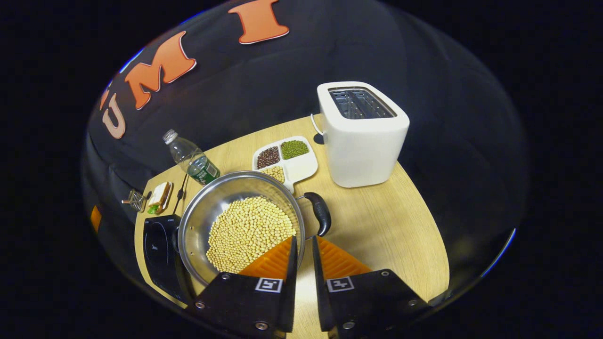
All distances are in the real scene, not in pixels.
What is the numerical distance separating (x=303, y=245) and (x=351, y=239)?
0.094 m

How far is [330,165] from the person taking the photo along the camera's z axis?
0.265 m

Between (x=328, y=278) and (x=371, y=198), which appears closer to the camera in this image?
(x=328, y=278)

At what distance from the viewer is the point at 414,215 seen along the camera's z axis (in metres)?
0.204

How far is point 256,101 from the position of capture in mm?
416

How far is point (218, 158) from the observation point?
0.439 metres

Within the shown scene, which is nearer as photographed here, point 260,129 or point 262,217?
point 262,217

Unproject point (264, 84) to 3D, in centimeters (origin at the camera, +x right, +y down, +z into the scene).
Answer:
(-11.4, -30.3, 37.3)

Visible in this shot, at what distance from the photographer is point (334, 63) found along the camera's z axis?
33.2cm

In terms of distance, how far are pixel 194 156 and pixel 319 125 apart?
1.095 ft

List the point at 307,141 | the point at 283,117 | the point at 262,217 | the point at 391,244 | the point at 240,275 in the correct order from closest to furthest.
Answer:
the point at 240,275 < the point at 391,244 < the point at 262,217 < the point at 307,141 < the point at 283,117

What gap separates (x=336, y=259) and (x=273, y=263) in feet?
0.152

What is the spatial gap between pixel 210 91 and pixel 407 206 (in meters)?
0.625

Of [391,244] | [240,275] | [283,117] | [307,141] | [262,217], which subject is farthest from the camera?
[283,117]

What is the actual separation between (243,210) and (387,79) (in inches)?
24.57

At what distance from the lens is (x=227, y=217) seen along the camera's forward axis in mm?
274

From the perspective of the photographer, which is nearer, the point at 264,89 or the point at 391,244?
the point at 391,244

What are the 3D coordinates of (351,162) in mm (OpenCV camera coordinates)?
(70, -17, 207)

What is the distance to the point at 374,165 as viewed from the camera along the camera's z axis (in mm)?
208

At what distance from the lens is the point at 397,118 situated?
5.93 inches

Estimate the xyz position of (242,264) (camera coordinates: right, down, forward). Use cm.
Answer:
(-10.3, 17.9, 20.2)

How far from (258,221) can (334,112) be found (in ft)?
0.783

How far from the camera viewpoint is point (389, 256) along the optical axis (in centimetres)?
17.7
